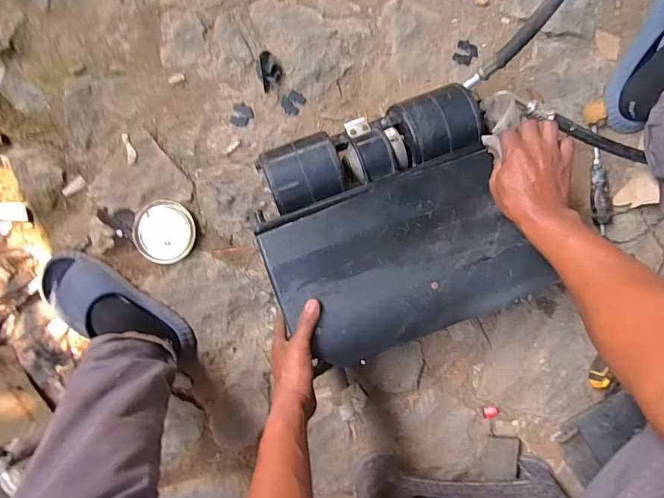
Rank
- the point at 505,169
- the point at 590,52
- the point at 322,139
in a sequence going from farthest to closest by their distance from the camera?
the point at 590,52 → the point at 322,139 → the point at 505,169

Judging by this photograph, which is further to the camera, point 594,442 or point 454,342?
point 454,342

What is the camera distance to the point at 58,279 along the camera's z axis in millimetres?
726

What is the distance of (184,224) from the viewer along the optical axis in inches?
29.07

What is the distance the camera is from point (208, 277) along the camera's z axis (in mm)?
738

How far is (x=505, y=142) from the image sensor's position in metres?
0.538

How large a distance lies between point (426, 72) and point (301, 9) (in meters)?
0.239

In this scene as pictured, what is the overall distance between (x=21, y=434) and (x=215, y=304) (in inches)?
13.47

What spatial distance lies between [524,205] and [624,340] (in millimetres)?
195

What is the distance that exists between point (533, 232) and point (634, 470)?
24.1 cm

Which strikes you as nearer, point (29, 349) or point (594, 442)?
point (594, 442)

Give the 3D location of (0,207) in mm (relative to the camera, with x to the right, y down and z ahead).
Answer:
(-591, -75, 757)

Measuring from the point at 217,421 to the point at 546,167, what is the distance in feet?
2.114

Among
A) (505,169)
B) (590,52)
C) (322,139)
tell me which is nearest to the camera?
(505,169)

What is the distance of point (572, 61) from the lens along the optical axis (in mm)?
725

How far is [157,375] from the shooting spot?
588mm

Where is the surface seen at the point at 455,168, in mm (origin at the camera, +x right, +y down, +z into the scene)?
(166, -110, 592)

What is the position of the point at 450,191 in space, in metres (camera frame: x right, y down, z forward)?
(0.157, -0.077, 0.581)

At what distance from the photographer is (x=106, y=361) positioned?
1.878ft

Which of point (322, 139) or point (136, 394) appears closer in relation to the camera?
point (136, 394)

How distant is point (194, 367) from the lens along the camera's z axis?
29.50 inches

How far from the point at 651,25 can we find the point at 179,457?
1.038 metres

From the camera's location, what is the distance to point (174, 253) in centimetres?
73.4
